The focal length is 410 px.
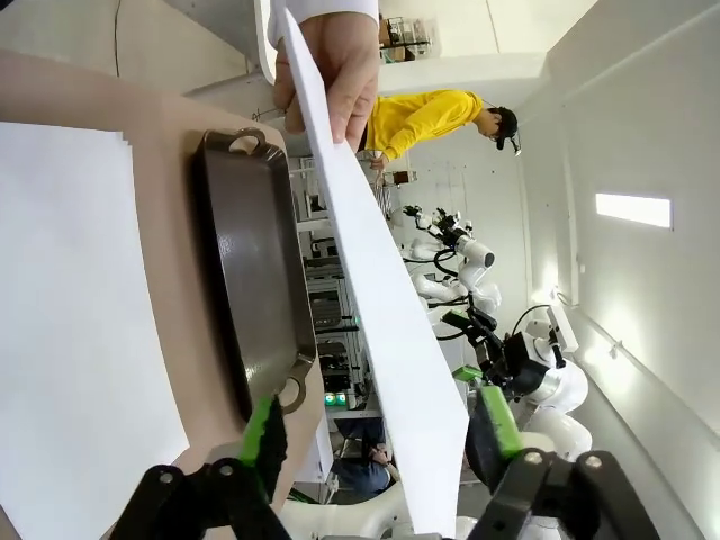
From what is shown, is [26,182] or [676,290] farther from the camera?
[676,290]

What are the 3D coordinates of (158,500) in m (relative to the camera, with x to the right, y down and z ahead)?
(-0.050, 0.051, 0.079)

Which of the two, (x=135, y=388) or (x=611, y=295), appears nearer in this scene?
(x=135, y=388)

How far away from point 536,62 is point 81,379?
14.660 feet

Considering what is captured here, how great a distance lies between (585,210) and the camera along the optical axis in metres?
3.336

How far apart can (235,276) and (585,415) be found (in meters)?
4.093

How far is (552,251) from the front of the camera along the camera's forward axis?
430.3cm

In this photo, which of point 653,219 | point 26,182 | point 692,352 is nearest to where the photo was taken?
point 26,182

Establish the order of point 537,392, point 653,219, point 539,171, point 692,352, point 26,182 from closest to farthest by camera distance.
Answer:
point 26,182, point 537,392, point 692,352, point 653,219, point 539,171

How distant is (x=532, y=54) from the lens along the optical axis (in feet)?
11.334

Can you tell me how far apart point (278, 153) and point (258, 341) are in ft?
1.022

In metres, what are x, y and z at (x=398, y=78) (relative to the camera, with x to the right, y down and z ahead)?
(0.337, -2.124, 3.704)

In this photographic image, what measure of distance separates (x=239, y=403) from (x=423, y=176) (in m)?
5.270

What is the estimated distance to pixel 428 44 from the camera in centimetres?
390.8

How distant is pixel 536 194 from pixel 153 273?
495.1cm

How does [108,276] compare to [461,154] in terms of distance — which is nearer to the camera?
[108,276]

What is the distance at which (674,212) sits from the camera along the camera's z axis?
2.018 meters

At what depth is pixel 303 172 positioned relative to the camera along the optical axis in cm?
377.3

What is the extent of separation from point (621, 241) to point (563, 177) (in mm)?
1220

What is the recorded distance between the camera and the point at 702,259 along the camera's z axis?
1.788 m

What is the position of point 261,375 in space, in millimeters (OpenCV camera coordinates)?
(-146, 121, 549)

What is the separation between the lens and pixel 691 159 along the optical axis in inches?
68.80

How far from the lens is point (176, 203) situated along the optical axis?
39.0 centimetres
